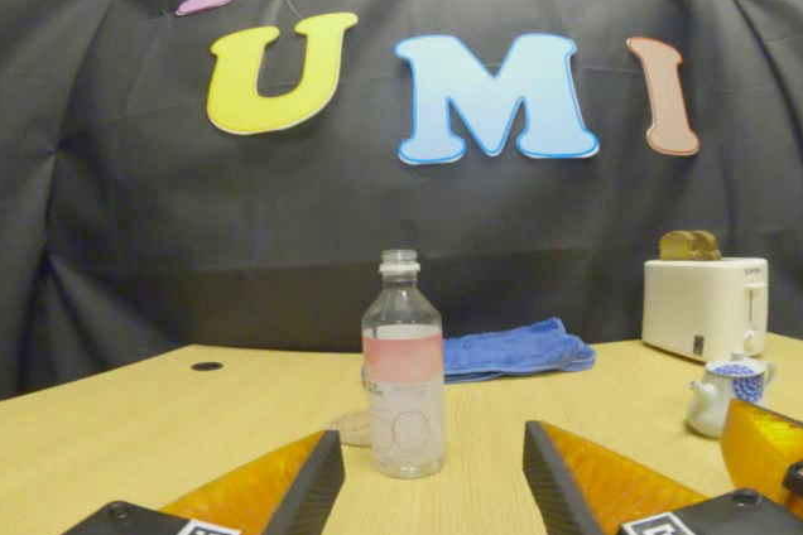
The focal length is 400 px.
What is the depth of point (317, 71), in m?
0.742
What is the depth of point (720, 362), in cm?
30.1
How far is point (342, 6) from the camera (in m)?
0.747
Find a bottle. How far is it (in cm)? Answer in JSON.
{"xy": [400, 327], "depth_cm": 29.2}
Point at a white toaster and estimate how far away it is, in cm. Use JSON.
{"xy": [703, 295], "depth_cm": 48.9}
